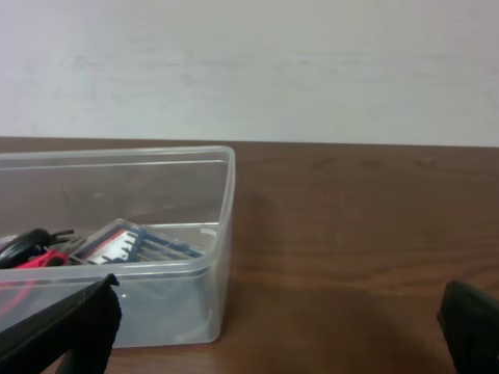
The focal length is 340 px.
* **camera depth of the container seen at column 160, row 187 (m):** 0.387
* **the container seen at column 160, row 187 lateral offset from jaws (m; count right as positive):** -0.135
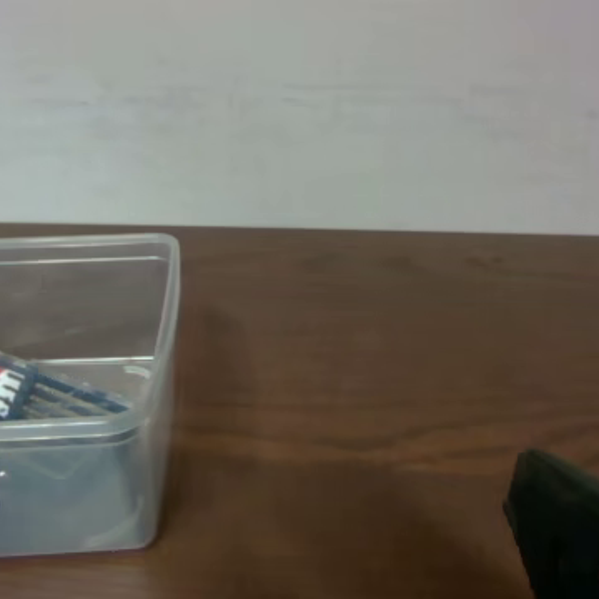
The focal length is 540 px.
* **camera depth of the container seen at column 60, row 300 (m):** 0.387
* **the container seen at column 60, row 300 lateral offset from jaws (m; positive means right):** -0.135
